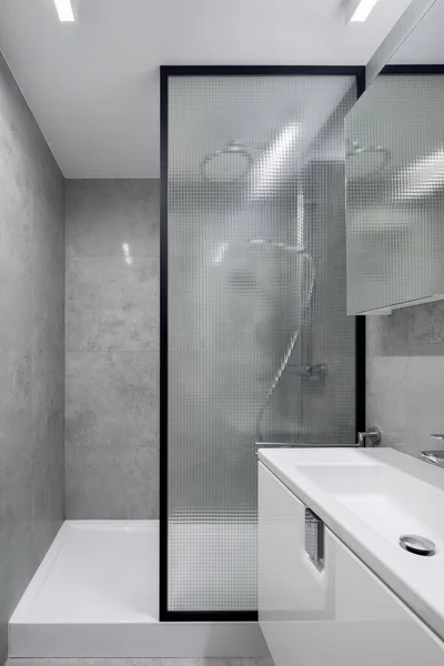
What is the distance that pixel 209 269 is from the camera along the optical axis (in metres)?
1.96

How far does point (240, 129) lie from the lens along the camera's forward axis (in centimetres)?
197

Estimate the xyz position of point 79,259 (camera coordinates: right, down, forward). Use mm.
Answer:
(-993, -514, 3154)

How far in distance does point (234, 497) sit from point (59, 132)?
6.97 feet

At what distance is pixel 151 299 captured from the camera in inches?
125

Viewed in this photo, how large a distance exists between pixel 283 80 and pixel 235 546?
202cm

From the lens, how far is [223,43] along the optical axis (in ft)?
5.99

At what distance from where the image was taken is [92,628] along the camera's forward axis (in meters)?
1.92

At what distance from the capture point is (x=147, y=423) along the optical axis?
124 inches

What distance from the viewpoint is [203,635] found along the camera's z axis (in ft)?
6.25

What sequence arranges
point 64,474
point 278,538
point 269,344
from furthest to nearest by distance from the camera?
1. point 64,474
2. point 269,344
3. point 278,538

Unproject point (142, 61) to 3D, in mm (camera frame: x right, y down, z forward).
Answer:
(-334, -1141, 1905)

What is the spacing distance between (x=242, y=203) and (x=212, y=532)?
4.63 ft

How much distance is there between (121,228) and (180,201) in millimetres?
1326

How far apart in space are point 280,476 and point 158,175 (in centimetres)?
241

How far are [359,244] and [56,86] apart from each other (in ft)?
5.08

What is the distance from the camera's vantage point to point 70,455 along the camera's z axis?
10.2 feet

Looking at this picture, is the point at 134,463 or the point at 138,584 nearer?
the point at 138,584

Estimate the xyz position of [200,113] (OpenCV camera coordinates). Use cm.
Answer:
(-9, -96, 198)

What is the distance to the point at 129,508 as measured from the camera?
3125 mm

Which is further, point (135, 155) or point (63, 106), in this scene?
point (135, 155)

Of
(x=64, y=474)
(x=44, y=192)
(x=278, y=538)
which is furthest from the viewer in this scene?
(x=64, y=474)

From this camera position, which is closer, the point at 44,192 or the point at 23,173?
the point at 23,173
